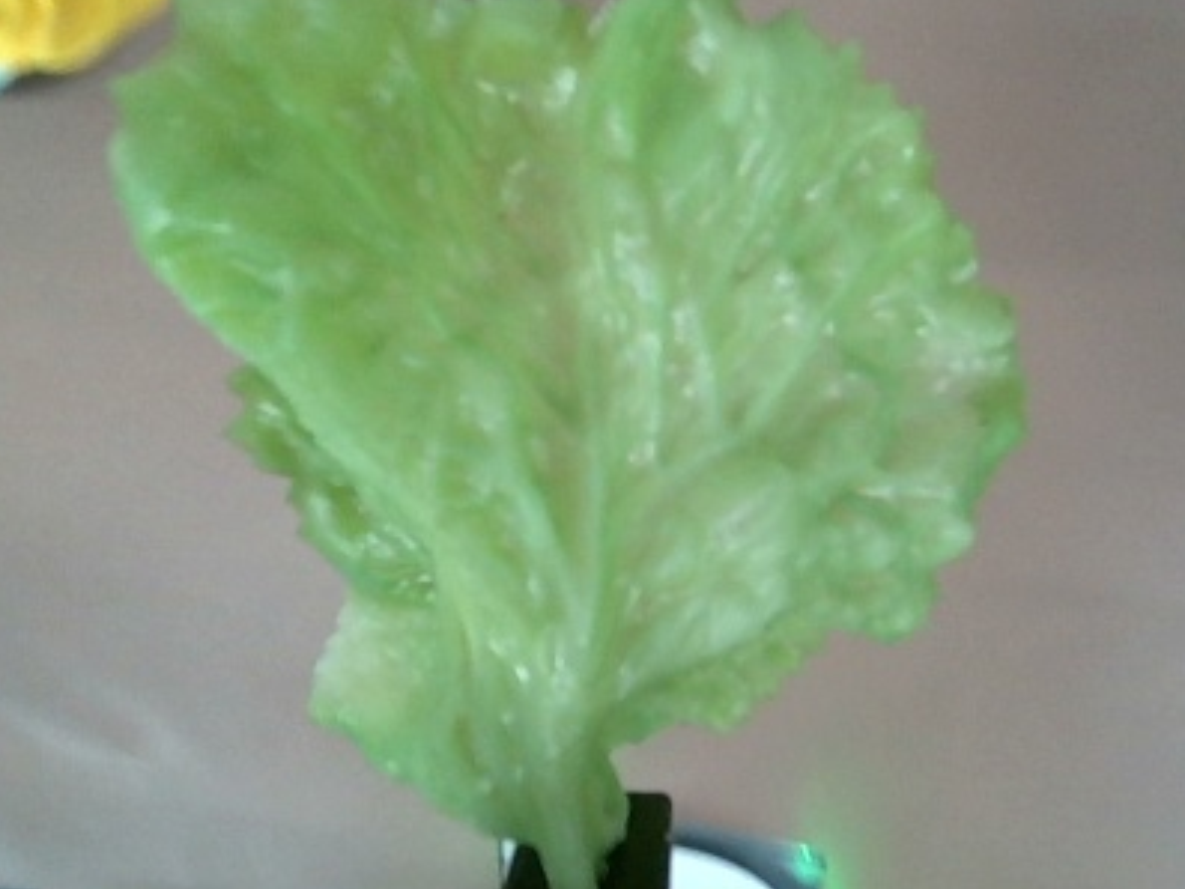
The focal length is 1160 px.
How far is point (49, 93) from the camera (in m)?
0.427
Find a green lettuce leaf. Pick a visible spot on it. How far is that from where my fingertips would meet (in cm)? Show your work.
Where the fingertips would meet: at (606, 863), depth ≈ 16.4 cm
Green lettuce leaf: at (631, 377), depth ≈ 13.2 cm
Forward = object depth − fingertip depth = 13.2 − 16.4 = -3.2 cm
Right of the fingertips ≈ 0.5 cm
Down from the fingertips ≈ -6.7 cm
Distance = √(forward² + right² + down²) = √((-3.2)² + 0.5² + (-6.7)²) = 7.4 cm
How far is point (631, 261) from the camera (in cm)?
13.2
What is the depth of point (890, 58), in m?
0.362
